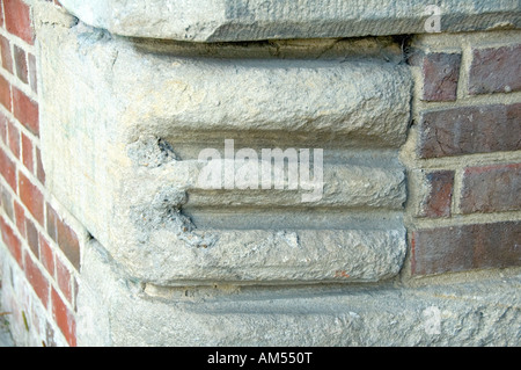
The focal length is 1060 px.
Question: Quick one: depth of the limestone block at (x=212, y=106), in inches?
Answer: 46.2 in

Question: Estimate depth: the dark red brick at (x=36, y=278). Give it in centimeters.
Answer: 173.9 cm

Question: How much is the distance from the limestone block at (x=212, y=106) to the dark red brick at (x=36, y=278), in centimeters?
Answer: 69.0 cm

